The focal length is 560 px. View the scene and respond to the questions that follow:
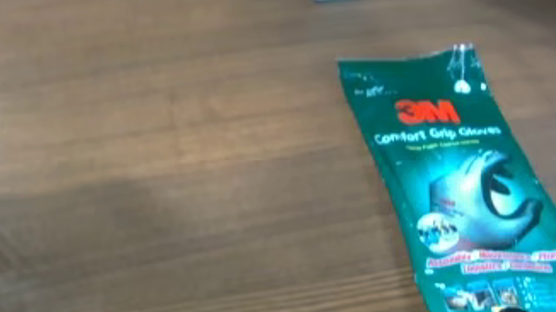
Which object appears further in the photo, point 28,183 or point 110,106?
point 110,106

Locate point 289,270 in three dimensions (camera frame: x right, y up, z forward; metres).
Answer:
(0.007, -0.082, 0.404)

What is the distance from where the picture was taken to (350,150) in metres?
0.493

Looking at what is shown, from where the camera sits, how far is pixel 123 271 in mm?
390

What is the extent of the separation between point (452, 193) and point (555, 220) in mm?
77

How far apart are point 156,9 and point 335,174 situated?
30.4cm

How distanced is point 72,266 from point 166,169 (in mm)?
112

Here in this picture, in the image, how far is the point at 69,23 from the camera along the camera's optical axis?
1.946 ft

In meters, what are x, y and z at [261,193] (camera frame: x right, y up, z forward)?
(-0.014, -0.030, 0.450)

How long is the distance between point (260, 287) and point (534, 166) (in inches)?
10.69

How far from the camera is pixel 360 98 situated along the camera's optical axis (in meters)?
0.525

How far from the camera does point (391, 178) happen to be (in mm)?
458

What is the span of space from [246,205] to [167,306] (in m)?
0.104

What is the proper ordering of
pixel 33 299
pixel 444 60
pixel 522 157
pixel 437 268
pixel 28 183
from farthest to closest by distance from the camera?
pixel 444 60, pixel 522 157, pixel 28 183, pixel 437 268, pixel 33 299

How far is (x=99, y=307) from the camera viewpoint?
0.369m

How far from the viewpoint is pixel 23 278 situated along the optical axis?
0.377 m

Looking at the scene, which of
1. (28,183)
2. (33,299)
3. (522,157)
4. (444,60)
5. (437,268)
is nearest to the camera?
(33,299)

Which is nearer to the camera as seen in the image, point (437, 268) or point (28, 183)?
point (437, 268)

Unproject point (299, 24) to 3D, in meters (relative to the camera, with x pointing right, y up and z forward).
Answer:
(0.022, 0.147, 0.622)

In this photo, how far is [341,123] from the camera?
1.694 feet

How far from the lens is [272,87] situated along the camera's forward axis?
0.544m

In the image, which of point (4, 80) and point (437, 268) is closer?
point (437, 268)

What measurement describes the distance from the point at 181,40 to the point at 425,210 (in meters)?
0.311
